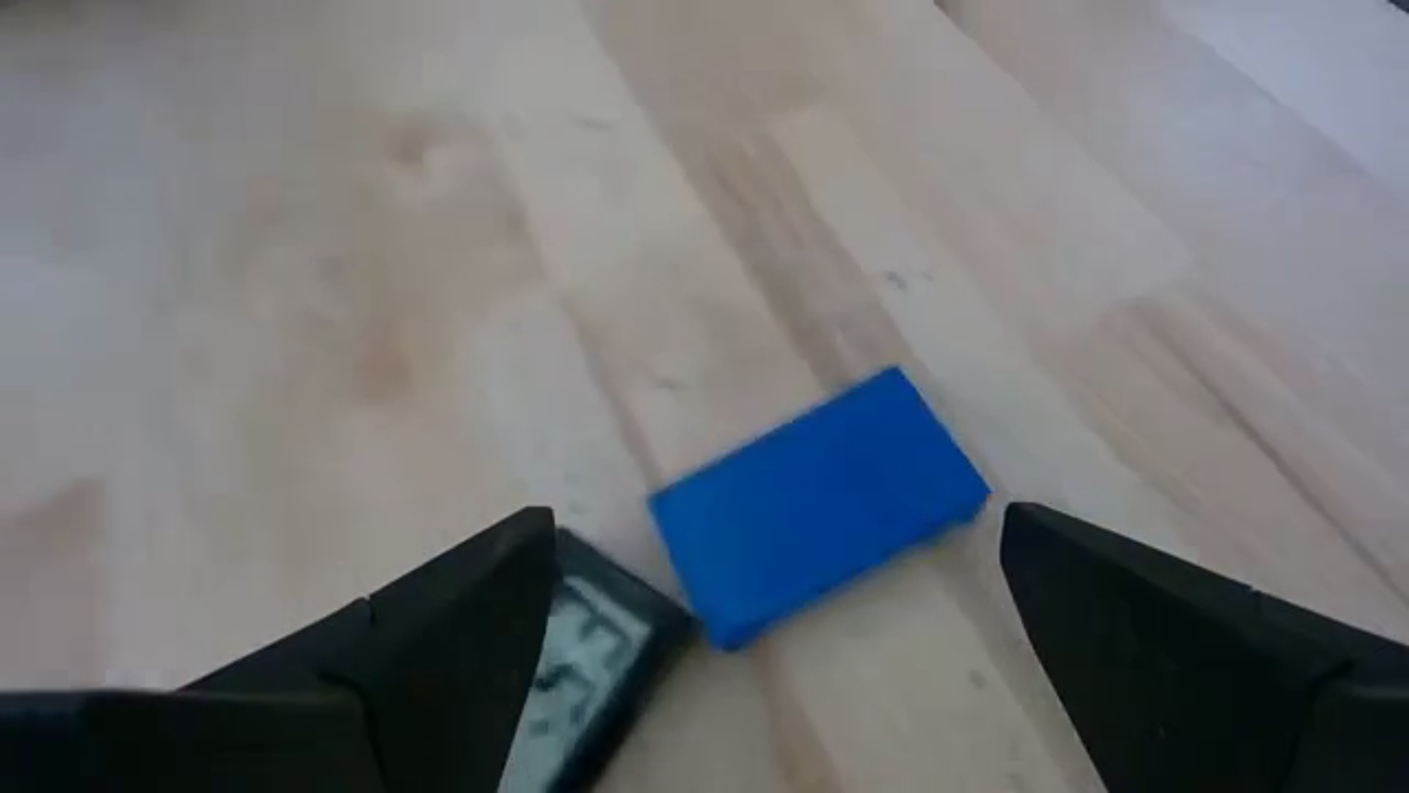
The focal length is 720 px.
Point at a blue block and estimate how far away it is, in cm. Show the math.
Pixel: (853, 483)
Endpoints: (681, 579), (945, 432)
Apparent span = √((945 - 681)² + (579 - 432)²) = 302 px
Physical span ≈ 6.1 cm
Distance from the camera = focal length × physical span / apparent span = 720 × 6.1 / 302 = 14.5 cm
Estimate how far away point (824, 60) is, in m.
0.216
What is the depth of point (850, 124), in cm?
20.3
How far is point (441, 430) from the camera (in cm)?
18.3
